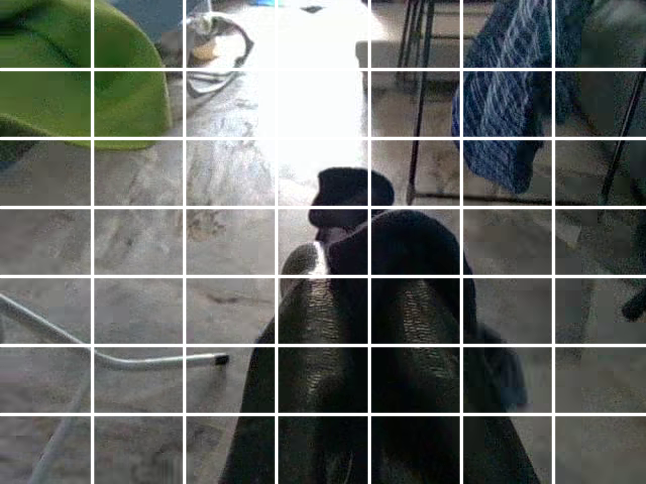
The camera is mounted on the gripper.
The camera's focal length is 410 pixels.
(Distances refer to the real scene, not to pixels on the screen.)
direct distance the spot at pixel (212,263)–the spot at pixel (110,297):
25.4 centimetres.
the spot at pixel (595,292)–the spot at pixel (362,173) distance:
113.9 centimetres.
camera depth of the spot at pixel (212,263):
107.9 centimetres.
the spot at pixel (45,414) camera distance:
81.5 centimetres.
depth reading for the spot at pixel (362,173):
9.0 centimetres.
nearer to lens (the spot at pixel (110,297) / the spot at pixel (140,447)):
The spot at pixel (140,447).
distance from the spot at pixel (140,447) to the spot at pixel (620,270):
120.6 centimetres.
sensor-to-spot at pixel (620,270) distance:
107.2 centimetres.
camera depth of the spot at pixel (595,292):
101.2 centimetres.
